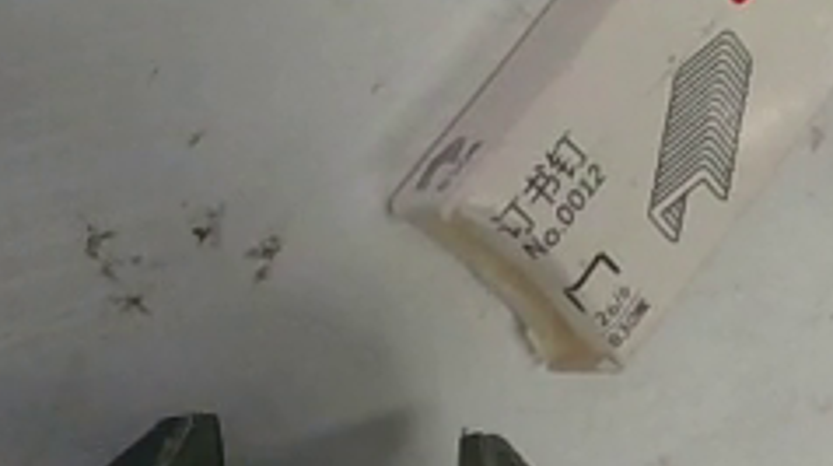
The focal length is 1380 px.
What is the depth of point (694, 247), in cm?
15.6
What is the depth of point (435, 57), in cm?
15.7
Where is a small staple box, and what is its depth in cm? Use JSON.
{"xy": [638, 120], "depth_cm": 15.0}
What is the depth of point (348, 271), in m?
0.16
